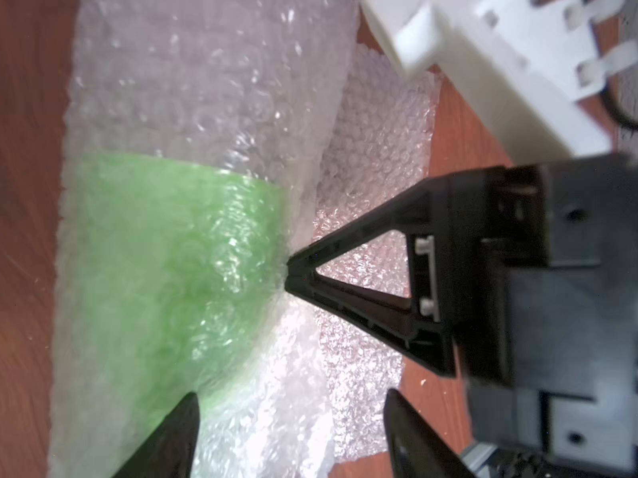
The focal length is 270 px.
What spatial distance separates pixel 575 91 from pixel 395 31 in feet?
0.19

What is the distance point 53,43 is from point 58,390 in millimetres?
161

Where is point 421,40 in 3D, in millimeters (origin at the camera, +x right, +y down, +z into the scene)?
(34, -64, 96)

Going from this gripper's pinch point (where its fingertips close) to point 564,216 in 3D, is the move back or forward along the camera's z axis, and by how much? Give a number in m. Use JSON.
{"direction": "back", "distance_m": 0.021}

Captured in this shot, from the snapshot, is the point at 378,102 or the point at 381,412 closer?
the point at 378,102

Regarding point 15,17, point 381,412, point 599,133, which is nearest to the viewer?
point 599,133

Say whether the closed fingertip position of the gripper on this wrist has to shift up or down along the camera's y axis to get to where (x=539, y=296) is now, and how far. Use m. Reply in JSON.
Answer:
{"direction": "up", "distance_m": 0.038}

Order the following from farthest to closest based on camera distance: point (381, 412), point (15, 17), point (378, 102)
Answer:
1. point (381, 412)
2. point (378, 102)
3. point (15, 17)

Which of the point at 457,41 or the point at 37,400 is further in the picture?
the point at 37,400

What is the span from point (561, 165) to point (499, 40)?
4.3 centimetres

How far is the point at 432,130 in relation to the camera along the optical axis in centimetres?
23.0

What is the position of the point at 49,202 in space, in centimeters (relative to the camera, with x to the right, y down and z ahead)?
(-13.3, -1.7, 12.0)

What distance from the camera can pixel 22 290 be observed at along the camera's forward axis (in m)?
0.12

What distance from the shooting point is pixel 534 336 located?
0.07m

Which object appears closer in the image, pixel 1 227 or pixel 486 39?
pixel 486 39

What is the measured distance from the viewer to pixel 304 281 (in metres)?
0.13

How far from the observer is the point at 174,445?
0.07m

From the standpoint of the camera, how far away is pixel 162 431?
2.70 inches

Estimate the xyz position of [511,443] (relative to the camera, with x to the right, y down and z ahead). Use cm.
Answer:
(5.4, 5.4, 7.9)

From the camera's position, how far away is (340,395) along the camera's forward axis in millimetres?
214

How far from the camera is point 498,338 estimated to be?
0.08 m

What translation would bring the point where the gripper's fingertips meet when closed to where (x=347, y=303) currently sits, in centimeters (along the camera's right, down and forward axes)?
(2.1, -2.5, 2.8)

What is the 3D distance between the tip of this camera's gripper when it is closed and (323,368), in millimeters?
116

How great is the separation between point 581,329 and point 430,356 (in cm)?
4.5

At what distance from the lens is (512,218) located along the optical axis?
9.2 centimetres

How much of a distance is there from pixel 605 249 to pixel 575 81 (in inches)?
2.05

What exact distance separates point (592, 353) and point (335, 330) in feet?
0.50
